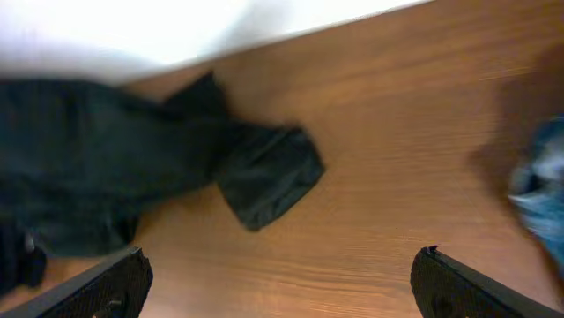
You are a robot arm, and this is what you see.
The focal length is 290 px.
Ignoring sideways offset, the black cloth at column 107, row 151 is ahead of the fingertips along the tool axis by 11.2 inches.
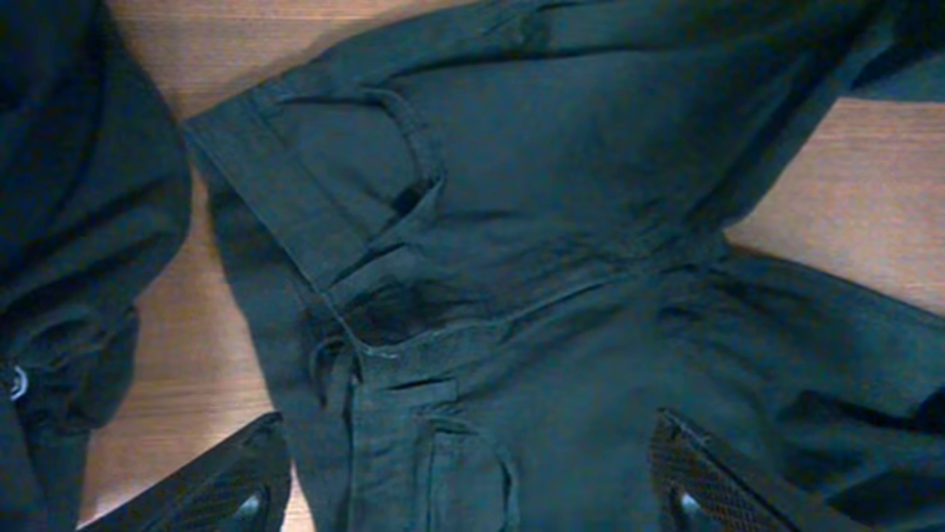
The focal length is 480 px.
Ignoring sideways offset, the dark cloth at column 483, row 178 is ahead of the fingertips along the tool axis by 10.1 inches.
